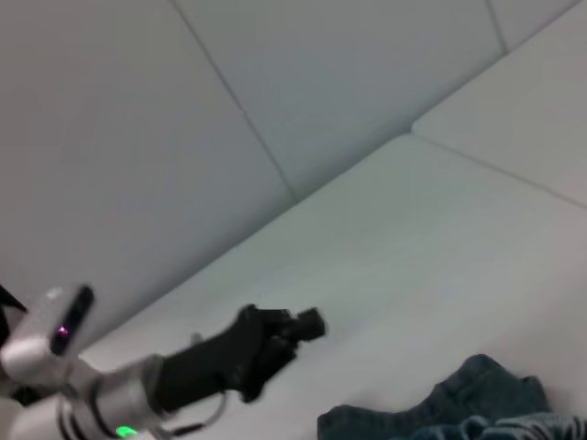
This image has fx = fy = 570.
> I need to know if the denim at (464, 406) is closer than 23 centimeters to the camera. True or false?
false
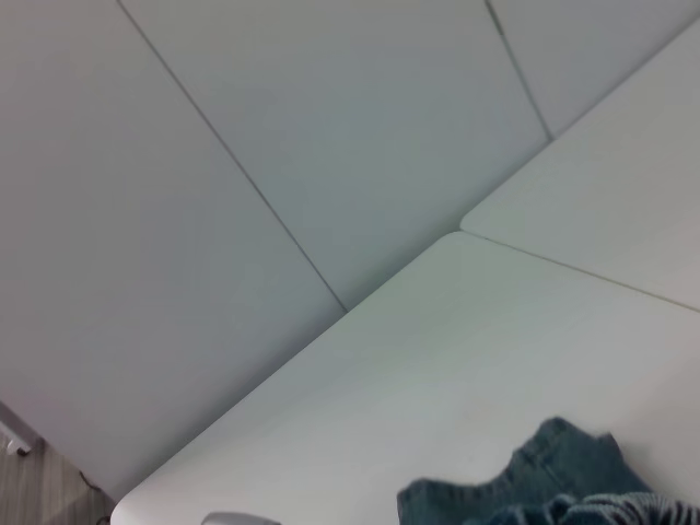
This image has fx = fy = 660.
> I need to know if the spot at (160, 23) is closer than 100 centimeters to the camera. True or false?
true
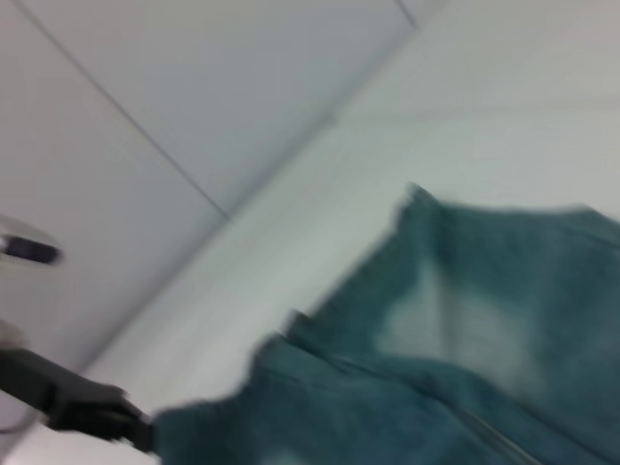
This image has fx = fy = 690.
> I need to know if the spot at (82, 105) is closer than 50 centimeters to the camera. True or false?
false
